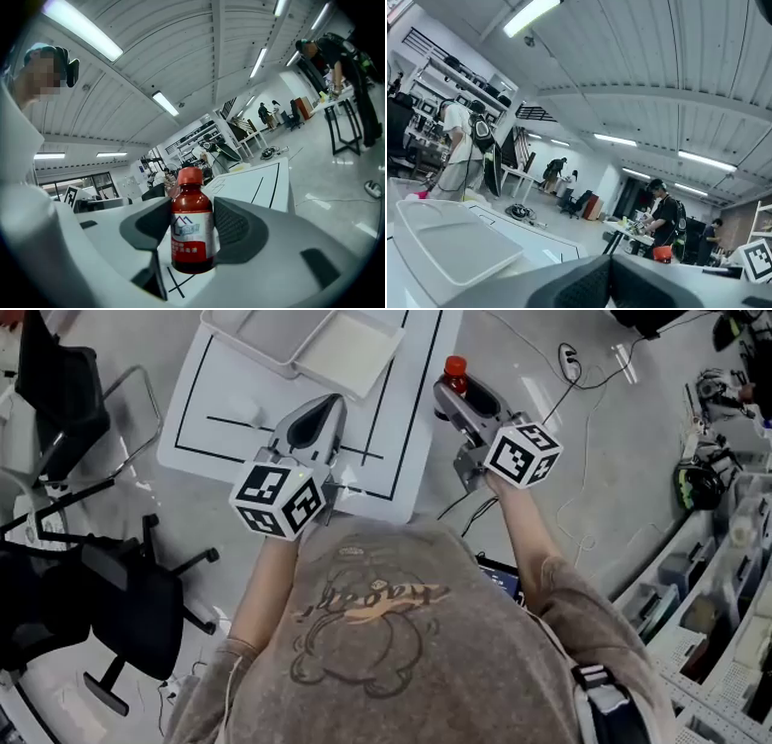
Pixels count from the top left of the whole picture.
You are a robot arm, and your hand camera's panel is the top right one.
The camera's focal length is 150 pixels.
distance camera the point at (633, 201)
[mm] 4464 mm.
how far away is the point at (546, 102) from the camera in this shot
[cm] 412 cm from the camera.
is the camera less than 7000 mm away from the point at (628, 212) Yes
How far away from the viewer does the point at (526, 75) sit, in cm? Close to 354 cm.
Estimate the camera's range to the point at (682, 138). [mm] Its depth is about 2790 mm.
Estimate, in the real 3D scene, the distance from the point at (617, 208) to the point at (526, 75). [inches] ~179 in
